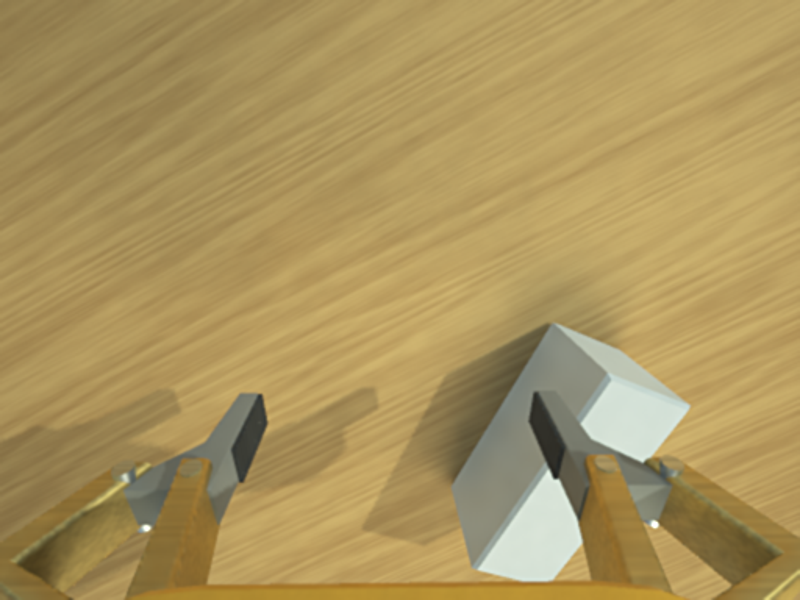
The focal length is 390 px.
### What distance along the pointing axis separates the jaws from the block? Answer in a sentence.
That'd be 15 millimeters.

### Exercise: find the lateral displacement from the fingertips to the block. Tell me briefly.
44 millimeters to the right.

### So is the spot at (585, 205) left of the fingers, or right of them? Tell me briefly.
Right, no doubt.

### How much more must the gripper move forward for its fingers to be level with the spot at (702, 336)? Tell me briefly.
Approximately 55 millimeters.

